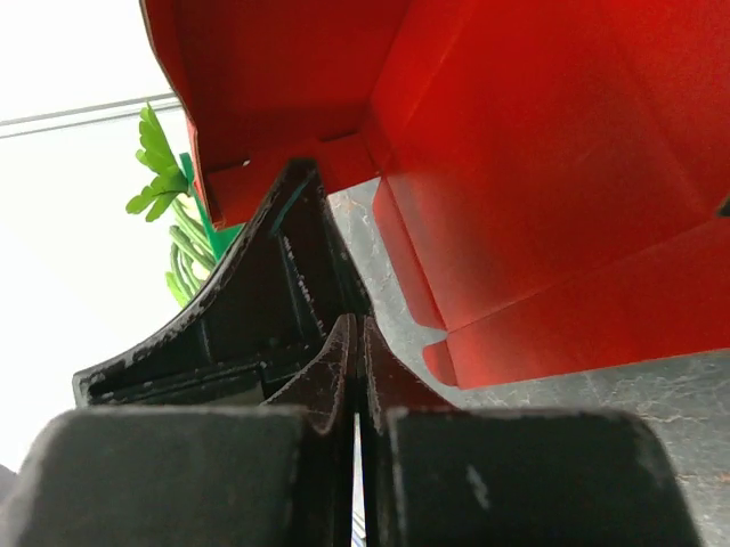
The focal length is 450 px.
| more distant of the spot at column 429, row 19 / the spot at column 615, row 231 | spot at column 429, row 19 |
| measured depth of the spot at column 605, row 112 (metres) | 0.100 |
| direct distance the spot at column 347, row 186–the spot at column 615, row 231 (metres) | 0.122 |
